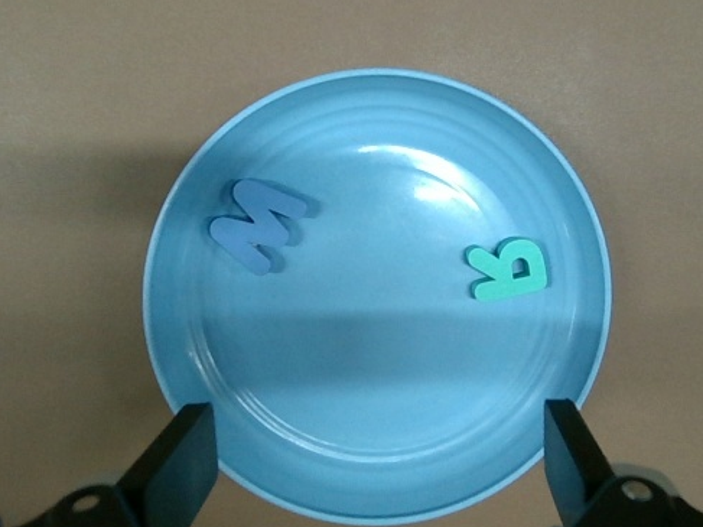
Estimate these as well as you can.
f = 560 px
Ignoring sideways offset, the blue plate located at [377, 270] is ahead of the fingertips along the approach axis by 3.7 inches.
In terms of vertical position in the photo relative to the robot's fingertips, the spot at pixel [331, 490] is further down.
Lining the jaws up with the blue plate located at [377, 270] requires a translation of 0.2 inches left and 0.7 inches up.
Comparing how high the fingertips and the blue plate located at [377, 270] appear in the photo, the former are lower.
